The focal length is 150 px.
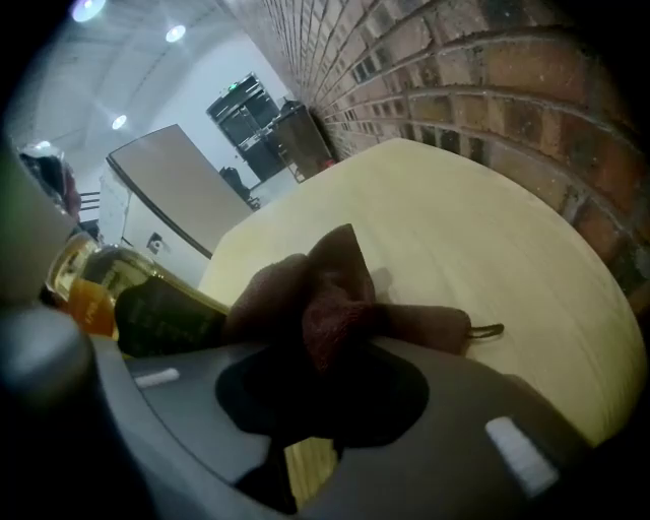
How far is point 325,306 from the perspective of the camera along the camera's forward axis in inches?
3.63

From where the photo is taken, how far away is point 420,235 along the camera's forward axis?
134 millimetres

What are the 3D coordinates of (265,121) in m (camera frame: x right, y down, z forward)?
(-1.757, -3.886, 3.524)

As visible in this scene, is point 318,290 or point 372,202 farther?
point 372,202

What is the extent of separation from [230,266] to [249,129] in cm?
542.1

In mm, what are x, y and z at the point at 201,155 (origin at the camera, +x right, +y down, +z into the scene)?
(-1411, -1110, 1290)

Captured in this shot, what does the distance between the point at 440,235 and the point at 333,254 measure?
10.3 cm

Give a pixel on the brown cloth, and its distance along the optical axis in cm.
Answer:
[327,299], 9.6 cm

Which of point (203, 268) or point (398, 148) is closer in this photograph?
point (398, 148)

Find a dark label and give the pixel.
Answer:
(163, 316)

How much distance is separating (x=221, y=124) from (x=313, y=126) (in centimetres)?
435.4

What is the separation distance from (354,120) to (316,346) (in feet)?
2.601

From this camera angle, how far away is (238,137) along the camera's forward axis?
3.681 m

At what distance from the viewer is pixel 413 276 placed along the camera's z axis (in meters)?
0.114

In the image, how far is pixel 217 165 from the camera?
389.3 centimetres

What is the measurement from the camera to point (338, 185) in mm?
281

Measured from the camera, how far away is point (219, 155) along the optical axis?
147.95 inches

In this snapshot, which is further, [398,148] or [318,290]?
[398,148]

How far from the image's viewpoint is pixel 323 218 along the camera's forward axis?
0.752ft
